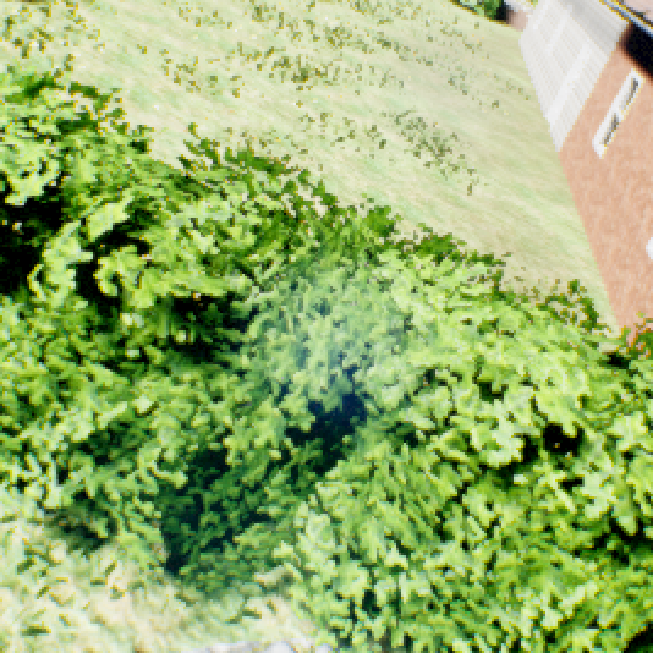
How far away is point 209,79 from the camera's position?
39.9 feet

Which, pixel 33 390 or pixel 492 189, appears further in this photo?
pixel 492 189

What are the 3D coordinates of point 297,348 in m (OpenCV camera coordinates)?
(-0.13, 0.07, 3.89)

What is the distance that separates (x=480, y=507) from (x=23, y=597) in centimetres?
241

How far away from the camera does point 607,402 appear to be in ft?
12.9

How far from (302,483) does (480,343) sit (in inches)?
47.1

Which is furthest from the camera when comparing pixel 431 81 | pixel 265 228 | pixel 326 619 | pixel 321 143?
pixel 431 81

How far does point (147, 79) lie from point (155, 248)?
8.43m

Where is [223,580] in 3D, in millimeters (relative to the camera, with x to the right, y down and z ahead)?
(-539, 1347, 4673)

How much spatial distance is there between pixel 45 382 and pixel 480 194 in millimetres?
9608

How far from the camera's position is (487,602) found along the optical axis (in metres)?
4.39

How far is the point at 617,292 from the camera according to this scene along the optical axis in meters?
10.6

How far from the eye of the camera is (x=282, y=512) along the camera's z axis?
4.46 meters

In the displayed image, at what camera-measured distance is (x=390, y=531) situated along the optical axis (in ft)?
14.3

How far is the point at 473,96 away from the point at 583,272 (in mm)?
8426

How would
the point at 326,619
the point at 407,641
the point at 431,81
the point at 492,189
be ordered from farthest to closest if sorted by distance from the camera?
the point at 431,81
the point at 492,189
the point at 407,641
the point at 326,619

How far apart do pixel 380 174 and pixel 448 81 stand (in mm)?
8263

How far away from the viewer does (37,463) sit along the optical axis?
190 inches

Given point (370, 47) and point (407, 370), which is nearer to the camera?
point (407, 370)

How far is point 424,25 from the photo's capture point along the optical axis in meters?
24.3

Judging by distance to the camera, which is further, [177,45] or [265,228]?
[177,45]

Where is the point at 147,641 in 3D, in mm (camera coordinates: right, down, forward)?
(-917, 1613, 4584)

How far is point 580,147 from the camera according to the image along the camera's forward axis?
15052 millimetres
